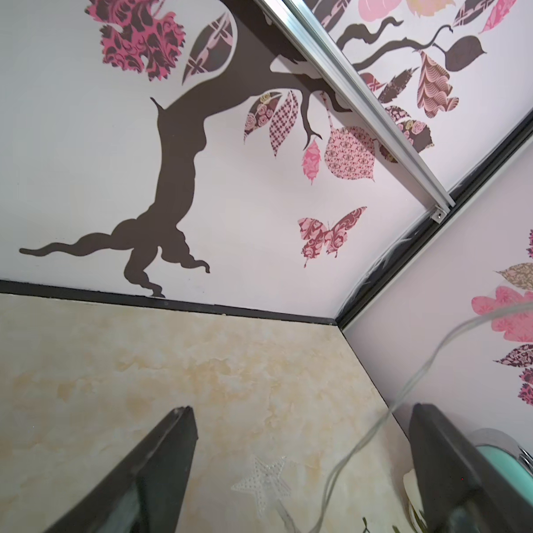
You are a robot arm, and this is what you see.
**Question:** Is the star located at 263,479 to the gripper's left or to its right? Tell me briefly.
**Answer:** From the hand's current position, the star located at 263,479 is to the left.

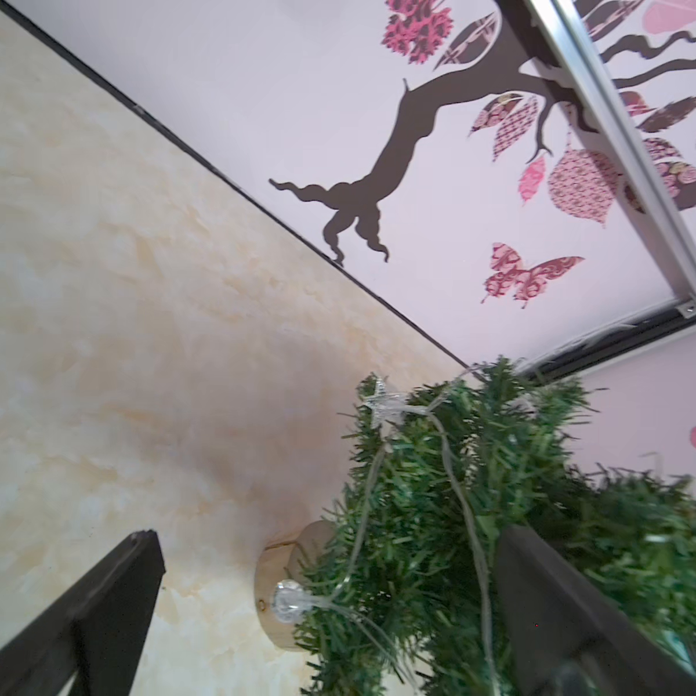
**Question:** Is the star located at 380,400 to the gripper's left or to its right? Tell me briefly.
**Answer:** From the hand's current position, the star located at 380,400 is to the right.

